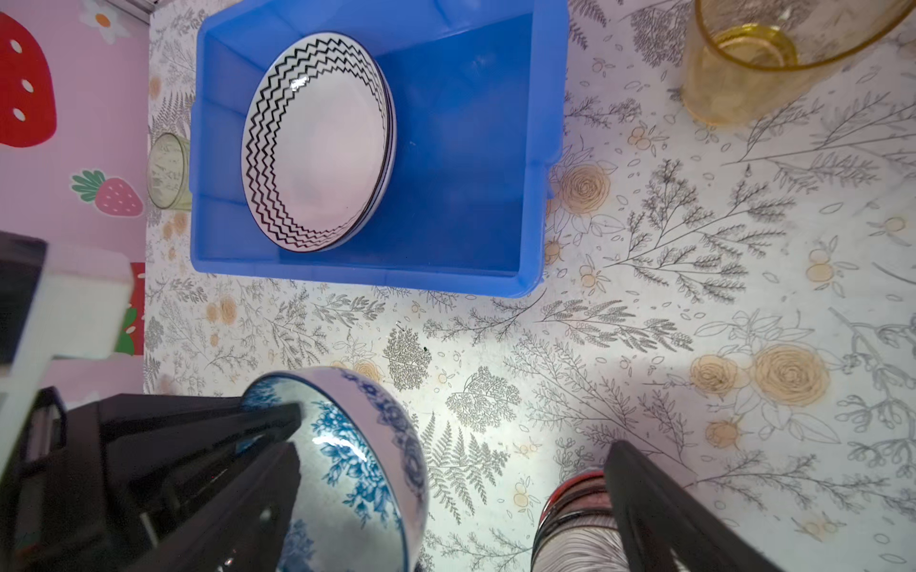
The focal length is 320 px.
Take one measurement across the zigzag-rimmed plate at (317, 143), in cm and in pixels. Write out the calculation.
True size ≈ 20.5 cm
Edge pixels: (318, 33), (318, 250)
Size in pixels = 250 − 33 = 217 px
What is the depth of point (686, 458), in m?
0.239
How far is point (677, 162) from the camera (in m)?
0.242
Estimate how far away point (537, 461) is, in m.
0.285
